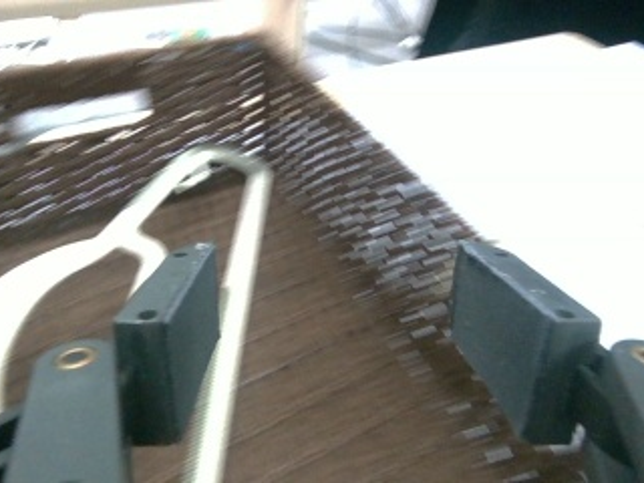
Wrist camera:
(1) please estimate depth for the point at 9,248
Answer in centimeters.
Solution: I'd say 29.0 cm.
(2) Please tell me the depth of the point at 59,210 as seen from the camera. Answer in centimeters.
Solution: 30.4 cm from the camera.
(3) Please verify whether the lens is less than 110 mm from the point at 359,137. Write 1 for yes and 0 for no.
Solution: 0
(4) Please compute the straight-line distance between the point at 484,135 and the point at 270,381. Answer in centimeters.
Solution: About 34.3 cm, straight-line.
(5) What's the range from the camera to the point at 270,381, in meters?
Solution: Looks like 0.250 m.
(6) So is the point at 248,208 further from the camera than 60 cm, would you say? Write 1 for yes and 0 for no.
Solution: 0
